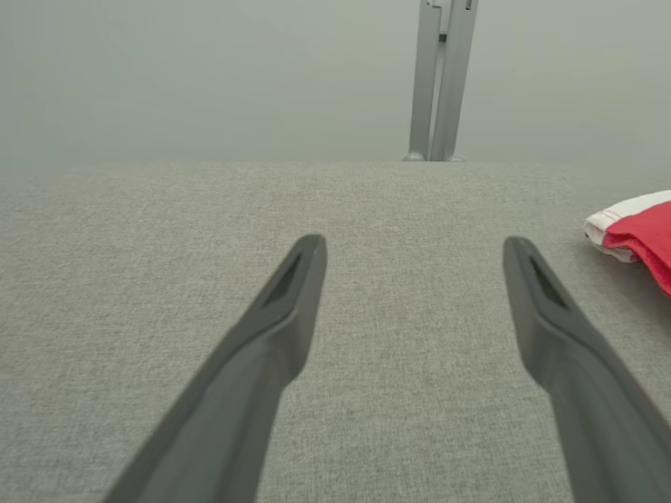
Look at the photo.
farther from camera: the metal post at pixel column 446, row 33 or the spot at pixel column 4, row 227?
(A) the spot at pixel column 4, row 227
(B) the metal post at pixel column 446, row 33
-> (B) the metal post at pixel column 446, row 33
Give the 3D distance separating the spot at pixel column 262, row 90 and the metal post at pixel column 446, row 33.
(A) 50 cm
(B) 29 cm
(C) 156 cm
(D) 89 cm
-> (B) 29 cm
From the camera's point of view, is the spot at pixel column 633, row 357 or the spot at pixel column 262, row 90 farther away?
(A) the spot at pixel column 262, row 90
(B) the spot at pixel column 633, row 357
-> (A) the spot at pixel column 262, row 90
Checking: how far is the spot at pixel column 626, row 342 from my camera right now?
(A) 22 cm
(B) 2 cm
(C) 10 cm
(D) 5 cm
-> (A) 22 cm
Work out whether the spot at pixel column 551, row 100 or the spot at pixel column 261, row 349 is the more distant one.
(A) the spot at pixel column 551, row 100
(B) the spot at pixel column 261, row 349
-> (A) the spot at pixel column 551, row 100
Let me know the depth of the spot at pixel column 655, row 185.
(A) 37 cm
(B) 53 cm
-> (A) 37 cm
